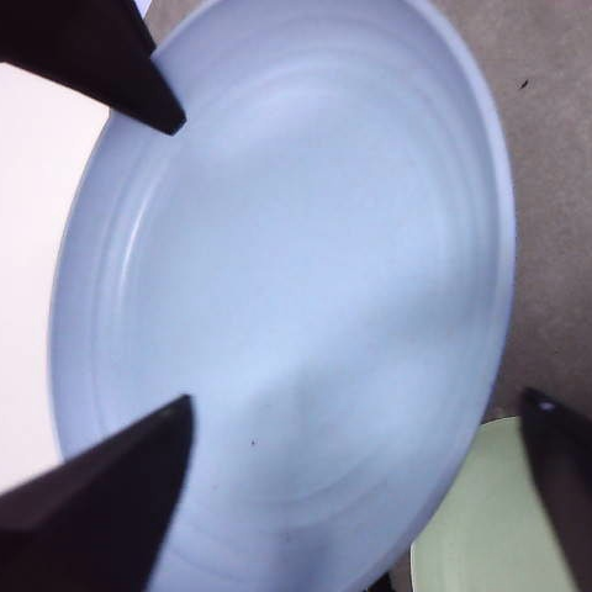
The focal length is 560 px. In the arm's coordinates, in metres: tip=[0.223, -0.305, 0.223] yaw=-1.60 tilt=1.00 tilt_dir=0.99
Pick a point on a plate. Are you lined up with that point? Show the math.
Plate: at (291, 262)
Going straight down, the gripper lands at: (429, 424)
Gap right in the picture ≈ -0.055 m
Gap up in the picture ≈ 0.047 m
Picture right, in the arm's axes = (cos(yaw), sin(yaw)) = (cos(-1.60), sin(-1.60)) = (-0.029, -1.000)
Picture up, in the arm's axes = (-sin(yaw), cos(yaw)) = (1.000, -0.029)
Move = gap right · picture right + gap up · picture up = -0.055 · (-0.029, -1.000) + 0.047 · (1.000, -0.029) = (0.049, 0.054) m
Goal = tip + move = (0.223, -0.305) + (0.049, 0.054) = (0.272, -0.251) m
Length of the move = √(0.049² + 0.054²) = 0.073 m
Lined up (within 0.02 m)? 0.073 ≥ 0.02, so no
